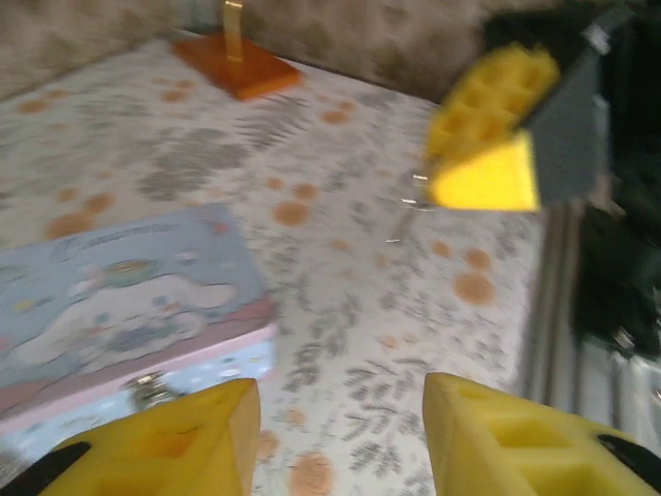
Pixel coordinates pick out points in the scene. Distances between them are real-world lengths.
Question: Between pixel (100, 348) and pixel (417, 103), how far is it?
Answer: About 56.2 centimetres, straight-line.

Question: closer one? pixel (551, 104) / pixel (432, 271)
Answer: Looks like pixel (551, 104).

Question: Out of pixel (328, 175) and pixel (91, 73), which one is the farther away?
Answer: Farther: pixel (91, 73)

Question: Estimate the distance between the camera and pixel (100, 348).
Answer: 23.4 centimetres or so.

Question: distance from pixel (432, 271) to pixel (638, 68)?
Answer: ~26.3 centimetres

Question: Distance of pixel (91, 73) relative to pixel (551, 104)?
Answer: Around 69.7 centimetres, point to point.

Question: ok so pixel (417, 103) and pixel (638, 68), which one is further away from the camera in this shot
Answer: It would be pixel (417, 103).

